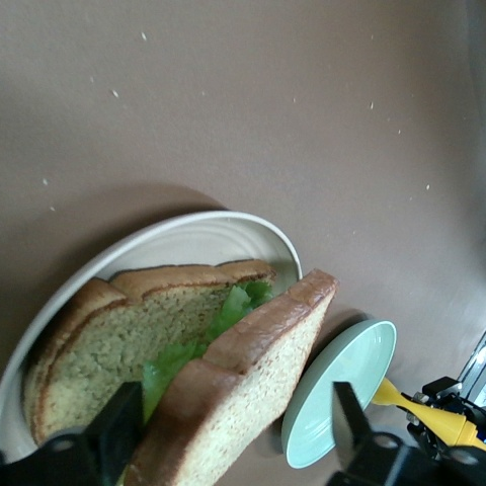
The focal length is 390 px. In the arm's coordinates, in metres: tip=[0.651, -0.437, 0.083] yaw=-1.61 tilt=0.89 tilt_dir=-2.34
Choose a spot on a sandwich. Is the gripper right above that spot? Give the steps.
Sandwich: at (201, 390)
Where the gripper would land: (238, 395)
Error right in the picture ≈ -0.017 m
Error up in the picture ≈ 0.021 m
Picture right, in the arm's axes = (cos(yaw), sin(yaw)) = (cos(-1.61), sin(-1.61)) = (-0.039, -0.999)
Picture up, in the arm's axes = (-sin(yaw), cos(yaw)) = (0.999, -0.039)
Move = error right * picture right + error up * picture up = -0.017 * (-0.039, -0.999) + 0.021 * (0.999, -0.039) = (0.022, 0.016) m
Goal = tip + move = (0.651, -0.437) + (0.022, 0.016) = (0.673, -0.421) m
Distance to move = sqrt(0.022^2 + 0.016^2) = 0.027 m
Lined up (within 0.02 m)? 0.027 >= 0.02, so no
